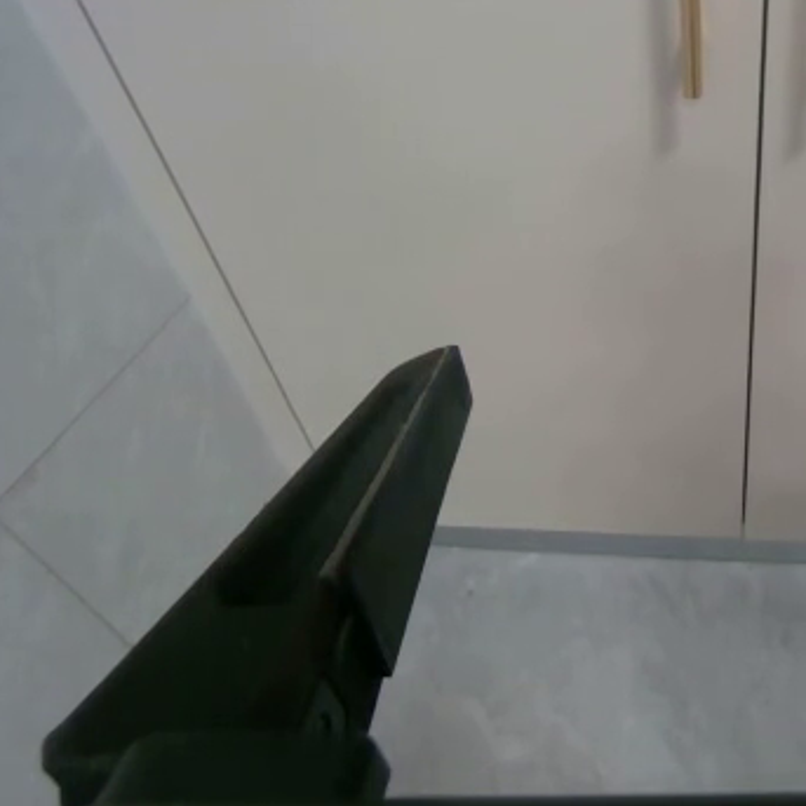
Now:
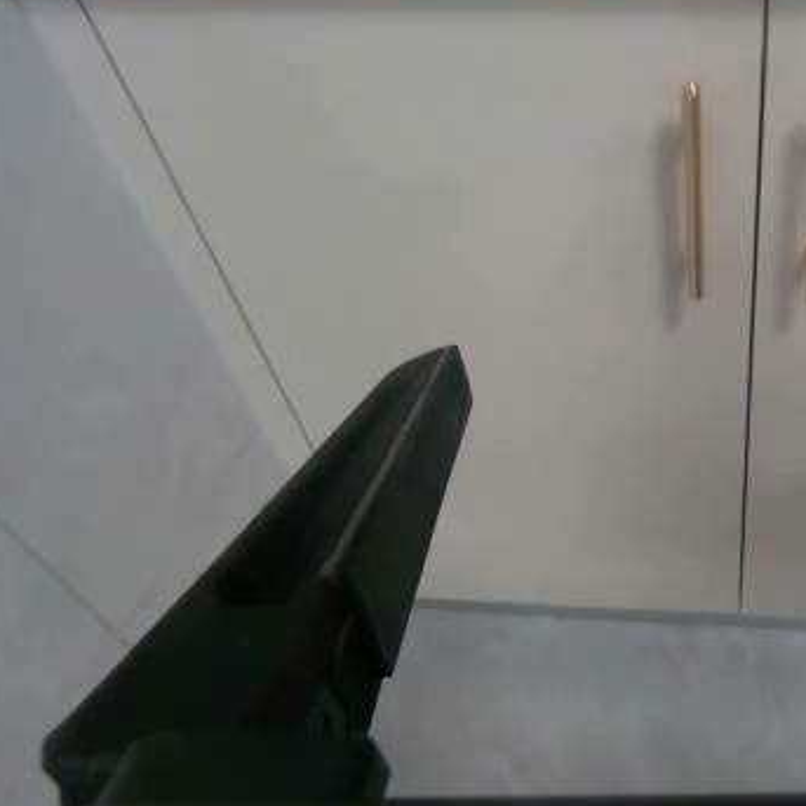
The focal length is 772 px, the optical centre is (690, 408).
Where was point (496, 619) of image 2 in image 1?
[473, 555]
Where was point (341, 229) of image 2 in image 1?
[269, 23]
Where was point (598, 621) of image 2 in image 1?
[585, 557]
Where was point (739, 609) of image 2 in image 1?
[742, 534]
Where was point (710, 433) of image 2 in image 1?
[709, 301]
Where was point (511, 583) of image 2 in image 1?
[485, 503]
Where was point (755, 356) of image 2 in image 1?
[762, 193]
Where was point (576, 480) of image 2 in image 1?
[556, 367]
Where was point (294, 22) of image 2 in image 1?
out of view
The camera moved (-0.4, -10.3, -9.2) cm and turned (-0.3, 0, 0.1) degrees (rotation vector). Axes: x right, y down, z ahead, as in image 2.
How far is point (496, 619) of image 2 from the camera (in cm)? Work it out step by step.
Same point in image 1: (473, 555)
Lens distortion: small
Without the rotation = (473, 555) rotated by (0.3, 0, -0.1) degrees = (473, 551)
Parallax in y = 551 - 619 = -68 px
Pixels from centre = 551 - 408 = 143 px
Depth = (focal length * move down - pixels from centre * move ahead) / parallax = (772 * (-10.3) - 143 * (-9.2)) / (-68) = (-7951.6 - (-1315.6)) / (-68) = -6636 / (-68) = 97.6 cm
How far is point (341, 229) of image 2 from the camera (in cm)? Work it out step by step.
Same point in image 1: (269, 23)
Lens distortion: small
Without the rotation = (269, 23) rotated by (0.3, 0, -0.1) degrees = (267, 19)
Parallax in y = 19 - 229 = -210 px
Pixels from centre = 19 - 408 = -389 px
Depth = (focal length * move down - pixels from centre * move ahead) / parallax = (772 * (-10.3) - (-389) * (-9.2)) / (-210) = (-7951.6 - 3578.8) / (-210) = -11530.4 / (-210) = 54.9 cm
